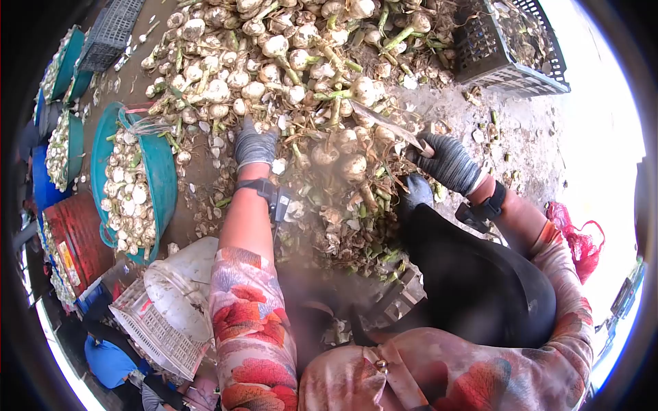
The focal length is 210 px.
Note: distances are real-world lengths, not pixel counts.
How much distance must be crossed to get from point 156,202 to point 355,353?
0.549 m

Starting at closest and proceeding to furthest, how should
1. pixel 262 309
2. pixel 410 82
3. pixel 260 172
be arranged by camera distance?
pixel 262 309, pixel 260 172, pixel 410 82

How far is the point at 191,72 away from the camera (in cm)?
33.6

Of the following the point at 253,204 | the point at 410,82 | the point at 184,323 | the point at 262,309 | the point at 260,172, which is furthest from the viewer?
the point at 184,323

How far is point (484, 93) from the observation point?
1.334ft

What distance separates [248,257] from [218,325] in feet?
0.339

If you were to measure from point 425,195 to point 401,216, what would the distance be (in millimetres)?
82

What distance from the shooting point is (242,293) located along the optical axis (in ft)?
0.805

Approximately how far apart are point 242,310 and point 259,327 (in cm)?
3.0

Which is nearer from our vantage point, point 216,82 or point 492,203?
point 492,203

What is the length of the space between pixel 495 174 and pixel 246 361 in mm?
711

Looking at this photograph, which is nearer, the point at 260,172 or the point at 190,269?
the point at 260,172

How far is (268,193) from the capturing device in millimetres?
343

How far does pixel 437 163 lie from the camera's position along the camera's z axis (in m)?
0.298

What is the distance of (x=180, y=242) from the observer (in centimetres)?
64.8

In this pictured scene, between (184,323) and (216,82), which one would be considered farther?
(184,323)

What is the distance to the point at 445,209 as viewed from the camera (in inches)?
20.94

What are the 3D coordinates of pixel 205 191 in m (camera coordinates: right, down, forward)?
(-0.384, -0.056, 0.564)

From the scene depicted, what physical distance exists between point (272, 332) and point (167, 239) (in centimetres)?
73.6

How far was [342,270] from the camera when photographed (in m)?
0.609

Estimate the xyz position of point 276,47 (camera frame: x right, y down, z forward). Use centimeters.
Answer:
(-11.2, -33.7, 33.2)

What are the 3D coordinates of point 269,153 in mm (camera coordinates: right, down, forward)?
(-112, -105, 370)

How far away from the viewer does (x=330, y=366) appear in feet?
0.640
